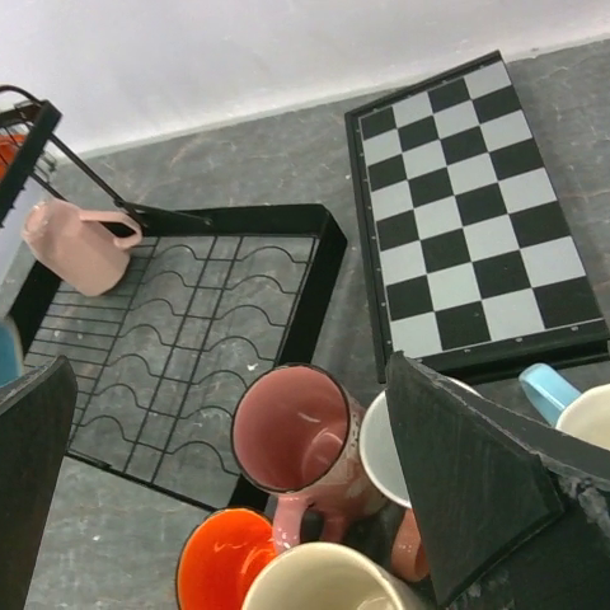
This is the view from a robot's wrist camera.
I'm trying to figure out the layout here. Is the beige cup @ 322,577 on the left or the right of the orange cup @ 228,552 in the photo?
right
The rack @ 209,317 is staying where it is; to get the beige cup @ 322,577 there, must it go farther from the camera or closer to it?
farther
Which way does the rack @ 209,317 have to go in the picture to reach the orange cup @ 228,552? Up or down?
down
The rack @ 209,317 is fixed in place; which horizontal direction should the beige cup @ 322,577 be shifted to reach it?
left
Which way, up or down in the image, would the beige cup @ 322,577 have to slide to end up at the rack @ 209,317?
up
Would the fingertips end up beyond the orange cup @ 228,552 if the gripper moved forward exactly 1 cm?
no
